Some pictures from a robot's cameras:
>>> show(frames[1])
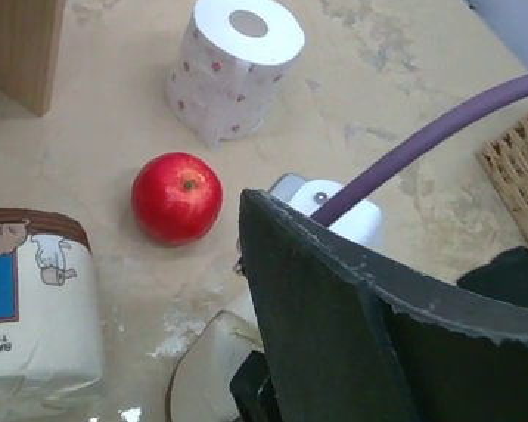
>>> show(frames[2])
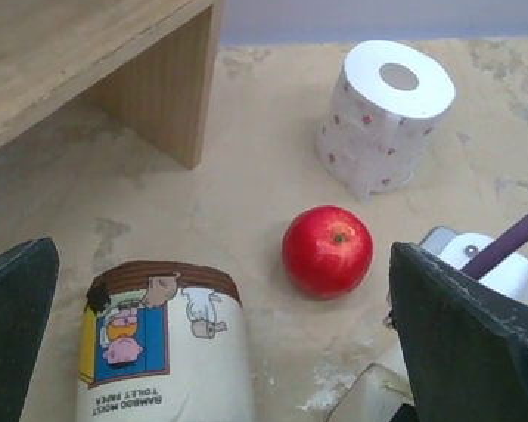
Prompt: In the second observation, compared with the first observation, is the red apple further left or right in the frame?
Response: Right.

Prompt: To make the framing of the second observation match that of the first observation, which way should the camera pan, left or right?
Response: Right.

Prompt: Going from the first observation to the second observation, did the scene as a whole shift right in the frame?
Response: Yes.

